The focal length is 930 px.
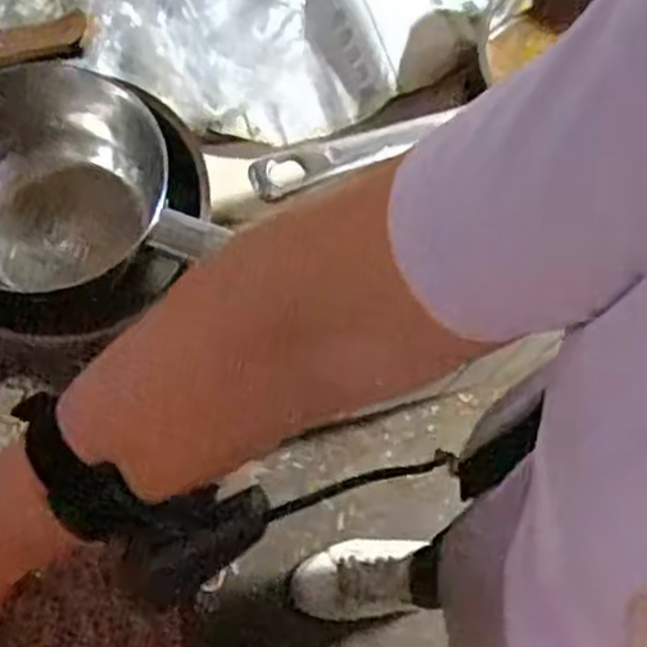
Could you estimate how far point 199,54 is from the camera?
60.1 cm

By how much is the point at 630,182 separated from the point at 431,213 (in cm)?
5.4

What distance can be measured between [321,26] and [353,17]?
2.2 centimetres

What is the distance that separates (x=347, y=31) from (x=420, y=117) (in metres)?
0.105

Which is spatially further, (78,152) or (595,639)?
(78,152)

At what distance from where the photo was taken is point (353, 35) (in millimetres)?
610

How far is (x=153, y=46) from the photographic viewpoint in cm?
60.3

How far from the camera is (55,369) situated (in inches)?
22.30

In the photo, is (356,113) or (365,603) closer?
(356,113)

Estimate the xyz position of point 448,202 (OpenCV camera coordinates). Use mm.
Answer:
(33, -33, 250)

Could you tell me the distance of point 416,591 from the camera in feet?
3.864

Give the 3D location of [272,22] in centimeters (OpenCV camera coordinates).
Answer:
(-3.4, -20.2, 60.8)

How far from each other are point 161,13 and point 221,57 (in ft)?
0.177

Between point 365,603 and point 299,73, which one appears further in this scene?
point 365,603

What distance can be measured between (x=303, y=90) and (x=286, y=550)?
0.777 m

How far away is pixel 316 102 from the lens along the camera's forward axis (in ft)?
2.006

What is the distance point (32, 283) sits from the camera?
565 mm

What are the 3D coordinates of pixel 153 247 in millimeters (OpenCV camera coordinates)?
(-93, -42, 496)

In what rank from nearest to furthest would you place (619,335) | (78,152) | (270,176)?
(619,335) < (270,176) < (78,152)

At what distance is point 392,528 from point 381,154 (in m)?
0.793

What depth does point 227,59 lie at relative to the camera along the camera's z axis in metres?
0.595

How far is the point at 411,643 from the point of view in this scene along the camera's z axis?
3.981ft

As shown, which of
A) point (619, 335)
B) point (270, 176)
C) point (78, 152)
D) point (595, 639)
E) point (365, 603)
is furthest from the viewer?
point (365, 603)
